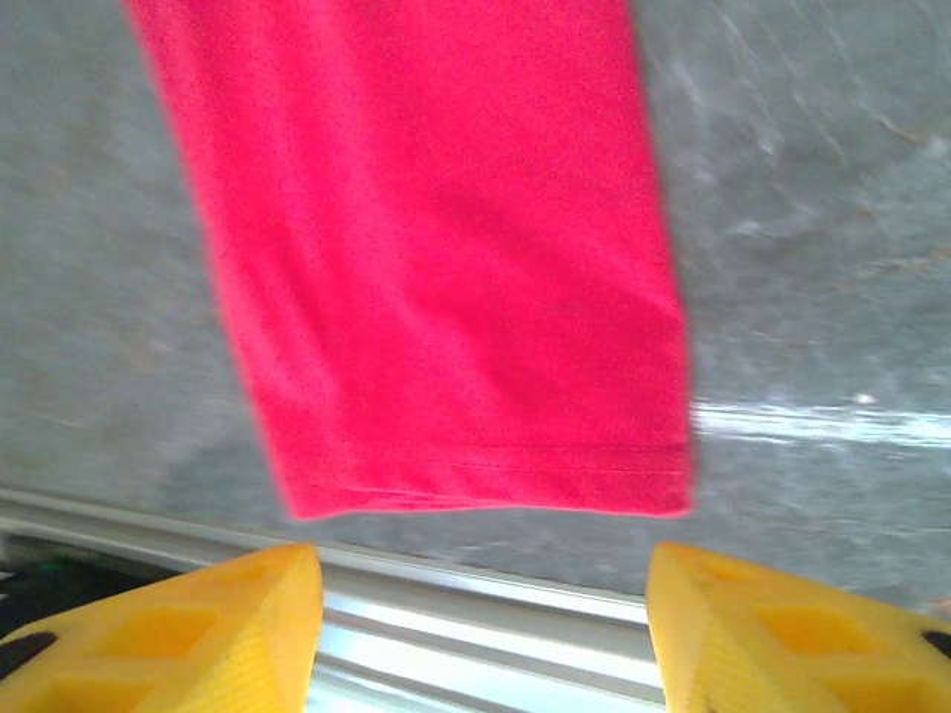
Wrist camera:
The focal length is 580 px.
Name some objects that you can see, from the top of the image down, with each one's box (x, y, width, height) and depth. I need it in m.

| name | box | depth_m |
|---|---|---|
| red cloth | [128, 0, 563, 517] | 0.198 |
| silver metal rail | [0, 487, 664, 226] | 0.263 |

